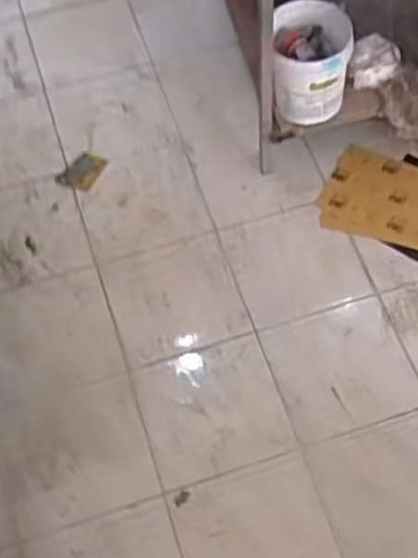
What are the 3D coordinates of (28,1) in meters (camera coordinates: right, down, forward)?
(-0.508, -0.779, 2.337)

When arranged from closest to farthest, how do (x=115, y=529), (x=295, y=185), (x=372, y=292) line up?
(x=115, y=529) < (x=372, y=292) < (x=295, y=185)

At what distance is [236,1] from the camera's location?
2068mm

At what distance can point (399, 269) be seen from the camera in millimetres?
1693

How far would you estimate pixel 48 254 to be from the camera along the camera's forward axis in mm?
1809

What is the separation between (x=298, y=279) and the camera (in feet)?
5.630

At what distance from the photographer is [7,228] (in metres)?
1.857

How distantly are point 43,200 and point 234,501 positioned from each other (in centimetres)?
90.3

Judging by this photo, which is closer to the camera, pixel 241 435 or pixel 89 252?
pixel 241 435

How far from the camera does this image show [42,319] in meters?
1.713

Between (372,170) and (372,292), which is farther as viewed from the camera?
(372,170)

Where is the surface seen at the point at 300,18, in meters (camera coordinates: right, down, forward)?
(0.220, -0.600, 1.820)

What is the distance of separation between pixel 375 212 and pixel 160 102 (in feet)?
2.178

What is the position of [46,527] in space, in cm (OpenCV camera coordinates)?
(-32.3, 49.4, 143.6)

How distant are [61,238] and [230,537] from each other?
2.746 ft

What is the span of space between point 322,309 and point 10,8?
1.328 meters

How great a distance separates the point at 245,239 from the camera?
70.69 inches

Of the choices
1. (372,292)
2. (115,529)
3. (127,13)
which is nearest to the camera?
(115,529)

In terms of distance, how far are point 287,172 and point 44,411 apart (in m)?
0.835

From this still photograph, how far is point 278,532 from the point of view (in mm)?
1377

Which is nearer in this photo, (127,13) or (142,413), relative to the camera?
(142,413)

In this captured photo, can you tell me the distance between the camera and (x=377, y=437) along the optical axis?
1.466m

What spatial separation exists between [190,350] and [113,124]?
28.32 inches
